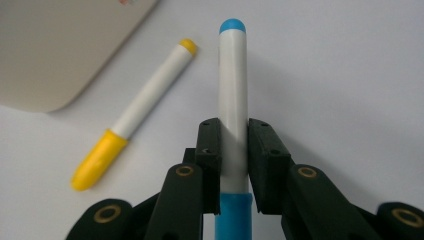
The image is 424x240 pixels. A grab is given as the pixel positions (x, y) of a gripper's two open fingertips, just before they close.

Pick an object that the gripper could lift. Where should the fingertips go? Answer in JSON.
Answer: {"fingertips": [[124, 101], [158, 125]]}

